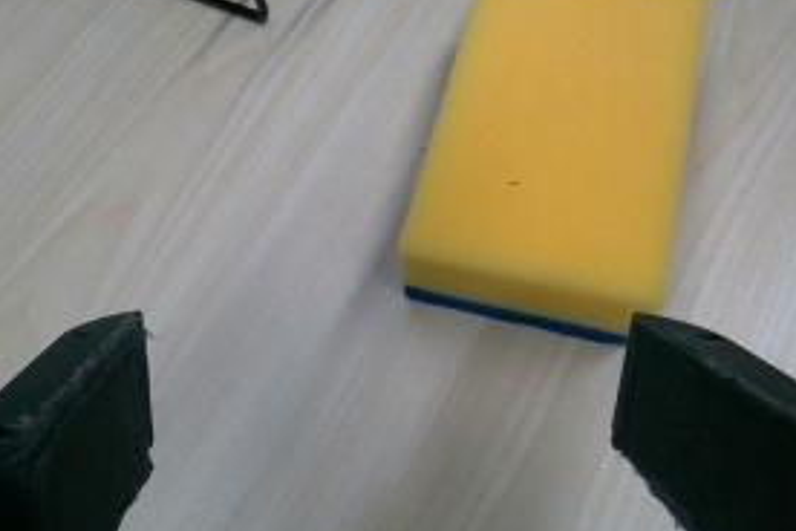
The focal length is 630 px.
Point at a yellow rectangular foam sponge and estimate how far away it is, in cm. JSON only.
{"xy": [543, 209], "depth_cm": 16.9}
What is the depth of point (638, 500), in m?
0.170
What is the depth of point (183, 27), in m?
0.264
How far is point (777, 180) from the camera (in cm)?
19.7
